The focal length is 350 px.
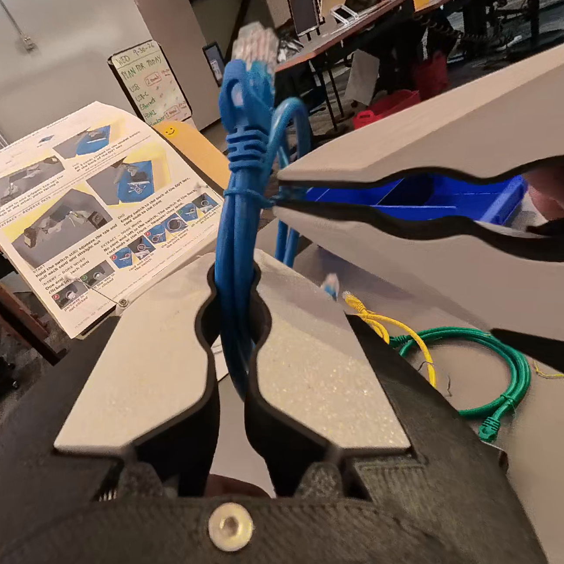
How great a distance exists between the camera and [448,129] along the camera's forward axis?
8.2cm

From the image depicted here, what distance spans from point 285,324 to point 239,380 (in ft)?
0.13

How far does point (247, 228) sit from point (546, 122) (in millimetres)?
68

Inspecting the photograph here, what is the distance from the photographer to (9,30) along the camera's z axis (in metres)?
3.27

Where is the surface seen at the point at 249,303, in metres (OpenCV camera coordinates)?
(-0.011, 0.007, 0.110)

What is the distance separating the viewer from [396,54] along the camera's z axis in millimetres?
3170

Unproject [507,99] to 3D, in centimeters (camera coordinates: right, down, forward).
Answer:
(4.4, -3.6, 7.8)

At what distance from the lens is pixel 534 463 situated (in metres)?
0.31

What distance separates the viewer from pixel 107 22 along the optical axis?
383.2 cm

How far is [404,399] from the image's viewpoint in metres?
0.08

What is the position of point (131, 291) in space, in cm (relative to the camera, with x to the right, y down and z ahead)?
(-19.8, 1.4, 43.1)

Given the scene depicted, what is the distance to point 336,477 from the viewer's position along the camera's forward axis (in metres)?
0.06

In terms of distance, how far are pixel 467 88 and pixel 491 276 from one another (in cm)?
4.2

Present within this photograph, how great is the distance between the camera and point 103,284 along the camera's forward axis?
1.412 feet

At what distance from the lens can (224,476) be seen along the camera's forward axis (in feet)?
1.25
